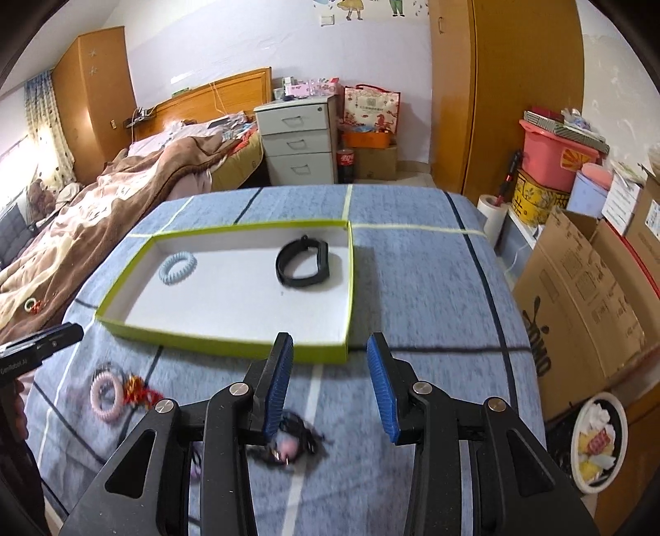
depth of the dark hair accessory at <289, 447>
Answer:
0.131 meters
Check whether the spot at <300, 146> lies at a greater depth than the black wristband at <303, 263>.
Answer:
Yep
what is distance between the spot at <456, 231> and the spot at <423, 146>
Answer:
1.564 meters
Which is at less depth: the spot at <456, 231> or the spot at <486, 386>?
Answer:
The spot at <486, 386>
